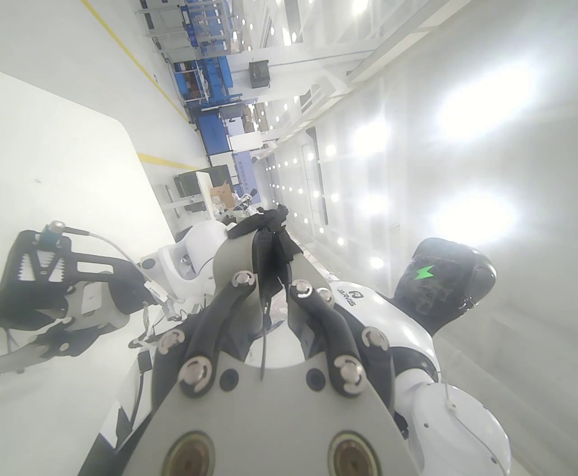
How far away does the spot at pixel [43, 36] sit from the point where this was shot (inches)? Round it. about 56 in
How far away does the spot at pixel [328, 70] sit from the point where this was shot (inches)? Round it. about 227 in
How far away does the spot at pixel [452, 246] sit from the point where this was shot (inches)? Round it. about 21 in
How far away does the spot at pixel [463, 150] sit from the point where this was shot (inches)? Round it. about 135 in
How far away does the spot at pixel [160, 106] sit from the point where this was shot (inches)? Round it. about 144 in
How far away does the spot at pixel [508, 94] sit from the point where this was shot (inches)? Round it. about 112 in
